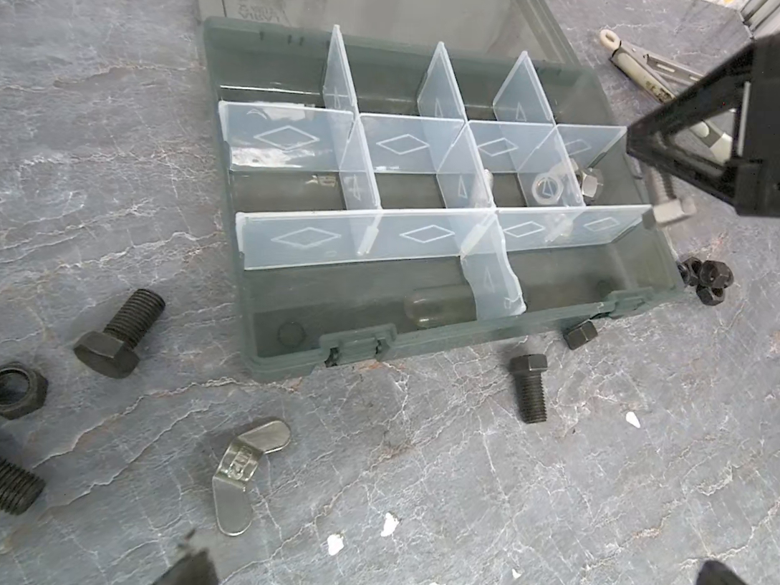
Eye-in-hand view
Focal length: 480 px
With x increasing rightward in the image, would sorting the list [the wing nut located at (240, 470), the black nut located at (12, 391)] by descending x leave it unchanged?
yes
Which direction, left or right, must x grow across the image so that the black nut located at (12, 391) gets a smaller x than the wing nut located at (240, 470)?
right
